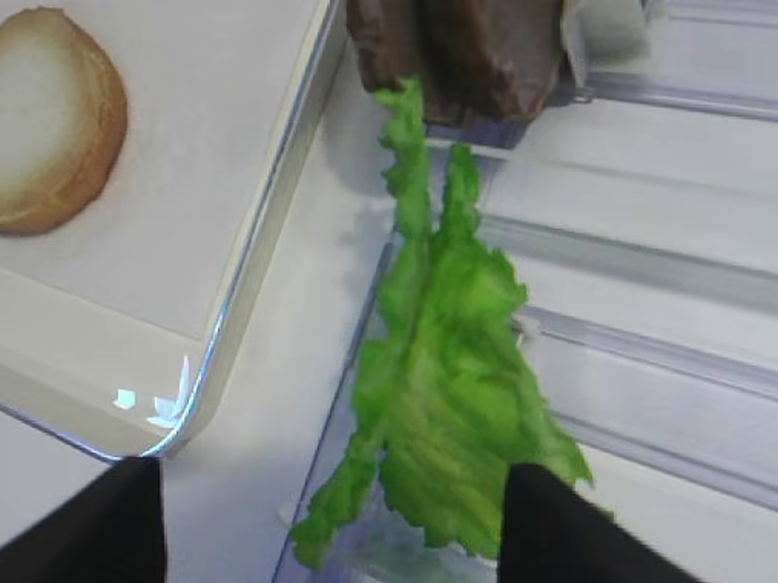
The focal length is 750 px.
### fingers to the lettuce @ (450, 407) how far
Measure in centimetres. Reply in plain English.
Measured at the fingertips, my distance to the lettuce @ (450, 407) is 4.9 cm.

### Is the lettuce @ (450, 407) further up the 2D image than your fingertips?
Yes.

